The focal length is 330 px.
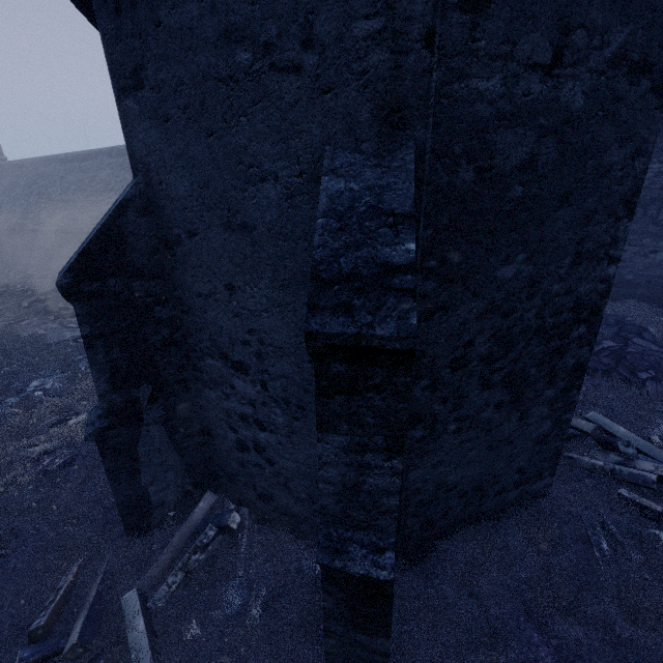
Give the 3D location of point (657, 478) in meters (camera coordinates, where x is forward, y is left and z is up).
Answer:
(5.18, -5.09, -2.29)

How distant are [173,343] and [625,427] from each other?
333 inches

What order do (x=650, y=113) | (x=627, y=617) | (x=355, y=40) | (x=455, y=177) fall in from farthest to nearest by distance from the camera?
(x=627, y=617) → (x=650, y=113) → (x=455, y=177) → (x=355, y=40)

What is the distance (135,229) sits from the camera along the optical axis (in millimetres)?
3676

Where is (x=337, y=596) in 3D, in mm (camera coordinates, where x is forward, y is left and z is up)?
(2814, -48, -2247)

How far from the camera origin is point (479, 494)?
4.61 meters

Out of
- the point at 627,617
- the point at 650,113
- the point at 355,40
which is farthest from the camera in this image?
the point at 627,617

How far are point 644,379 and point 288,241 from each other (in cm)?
953

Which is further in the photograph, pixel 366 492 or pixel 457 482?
pixel 457 482

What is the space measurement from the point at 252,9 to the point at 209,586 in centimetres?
600

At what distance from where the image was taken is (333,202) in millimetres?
2393

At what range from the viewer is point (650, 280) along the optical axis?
43.6 feet

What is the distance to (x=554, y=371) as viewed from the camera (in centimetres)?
425

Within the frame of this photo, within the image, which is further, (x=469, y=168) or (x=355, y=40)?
(x=469, y=168)

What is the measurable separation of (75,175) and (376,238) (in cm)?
3711

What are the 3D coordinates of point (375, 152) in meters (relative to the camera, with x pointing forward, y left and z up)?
(2.47, -0.33, 1.33)

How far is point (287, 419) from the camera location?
3.99 meters

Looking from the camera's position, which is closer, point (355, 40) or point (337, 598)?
point (355, 40)

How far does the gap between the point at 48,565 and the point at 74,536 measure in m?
0.50

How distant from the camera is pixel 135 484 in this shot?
453 cm

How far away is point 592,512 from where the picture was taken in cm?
498

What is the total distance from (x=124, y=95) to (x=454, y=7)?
10.4ft

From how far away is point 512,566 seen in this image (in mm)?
4402
